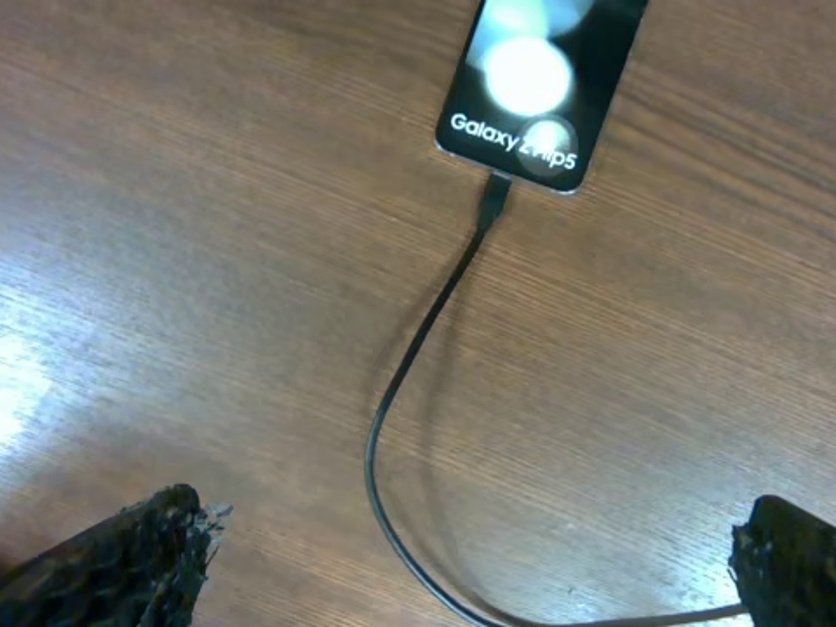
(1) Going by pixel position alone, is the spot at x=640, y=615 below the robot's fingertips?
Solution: Yes
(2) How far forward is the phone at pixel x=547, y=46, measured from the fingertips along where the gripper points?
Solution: About 8.5 in
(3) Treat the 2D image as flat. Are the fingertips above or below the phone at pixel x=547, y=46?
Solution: Below
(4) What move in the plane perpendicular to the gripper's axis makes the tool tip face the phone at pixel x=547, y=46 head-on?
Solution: 1.2 in right; 2.9 in up
